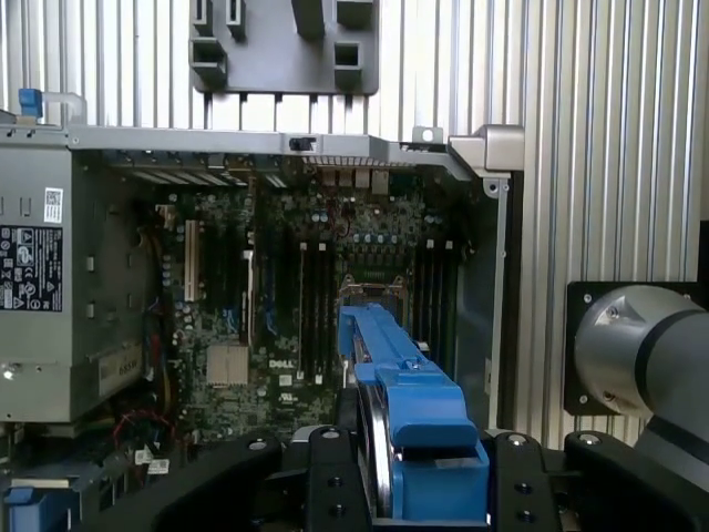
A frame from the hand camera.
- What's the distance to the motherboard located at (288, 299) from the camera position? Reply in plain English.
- Estimated at 48.3 cm.
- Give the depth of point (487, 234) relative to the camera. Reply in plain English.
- Its depth is about 37.6 cm.
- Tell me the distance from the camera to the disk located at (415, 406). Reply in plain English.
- Looks like 11.4 cm.
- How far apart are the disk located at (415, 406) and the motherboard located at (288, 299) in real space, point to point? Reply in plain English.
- About 37.9 cm.
